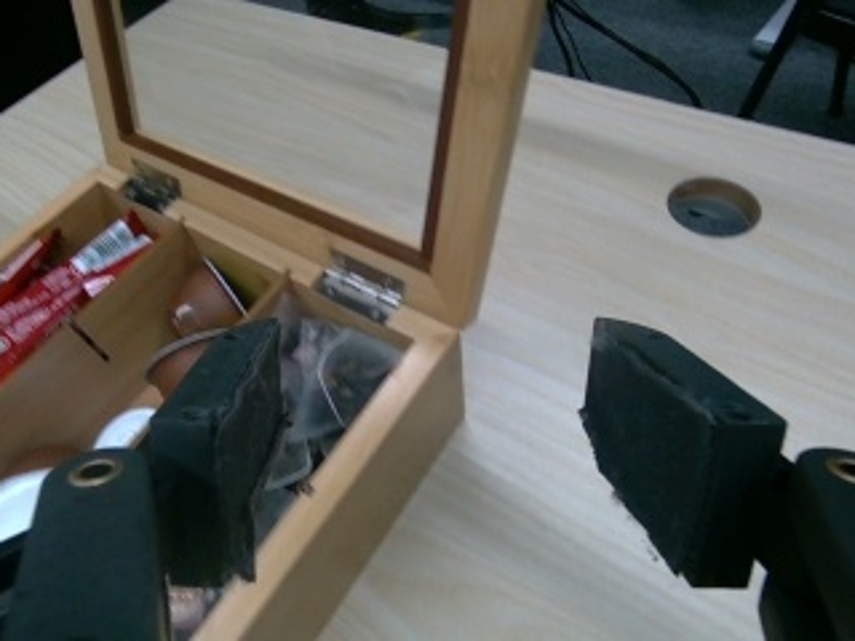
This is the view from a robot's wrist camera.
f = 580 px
**How wide do my fingers need to spread to hold the hinge near 354,287? [m]**
Around 0.018 metres

**How far back from the lens is the hinge near 354,287? [m]**
Around 0.242 metres

